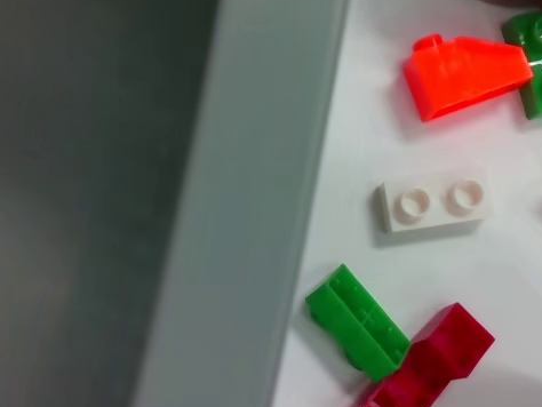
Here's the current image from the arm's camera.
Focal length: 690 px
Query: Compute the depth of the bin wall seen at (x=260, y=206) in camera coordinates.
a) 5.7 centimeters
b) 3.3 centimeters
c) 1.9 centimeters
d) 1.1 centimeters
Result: a
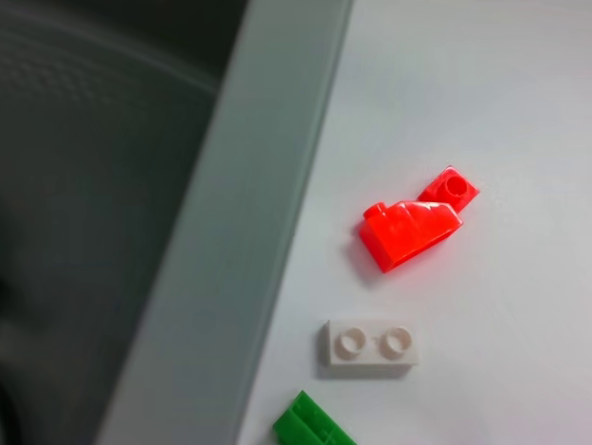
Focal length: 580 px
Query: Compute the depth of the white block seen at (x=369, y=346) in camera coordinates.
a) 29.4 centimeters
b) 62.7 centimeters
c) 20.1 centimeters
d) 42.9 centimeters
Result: c
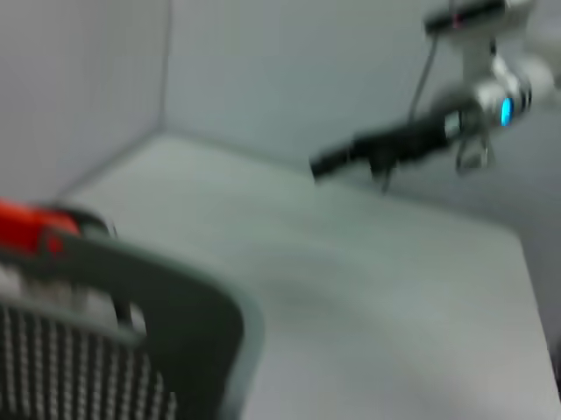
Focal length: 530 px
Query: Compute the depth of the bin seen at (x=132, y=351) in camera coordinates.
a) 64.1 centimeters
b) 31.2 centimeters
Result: b
